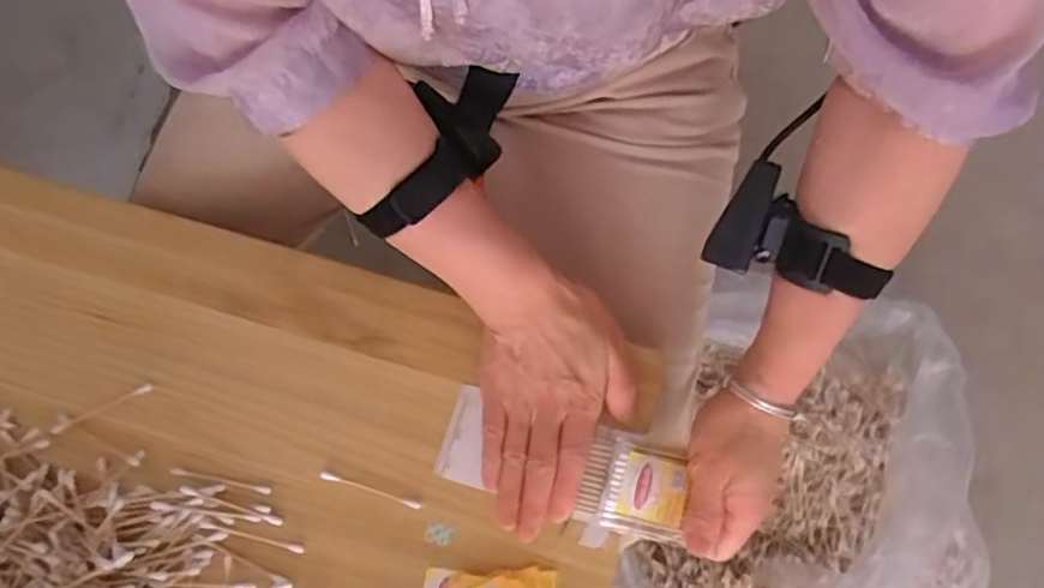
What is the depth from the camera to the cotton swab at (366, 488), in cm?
45.9
